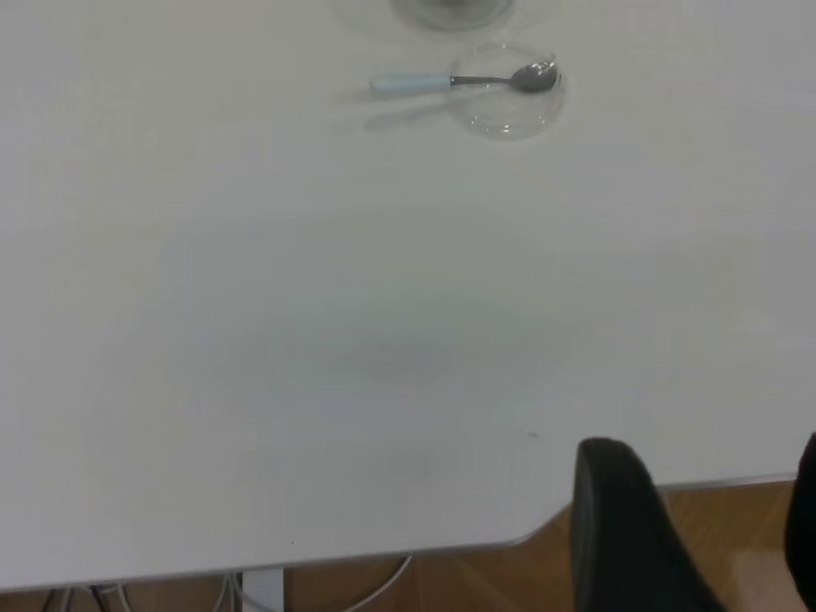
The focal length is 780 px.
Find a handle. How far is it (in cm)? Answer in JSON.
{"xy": [386, 83], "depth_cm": 58.7}
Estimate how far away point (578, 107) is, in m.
0.579
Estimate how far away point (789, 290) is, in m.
0.517
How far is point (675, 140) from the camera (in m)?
0.566
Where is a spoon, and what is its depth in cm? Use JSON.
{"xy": [537, 77], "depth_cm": 58.7}
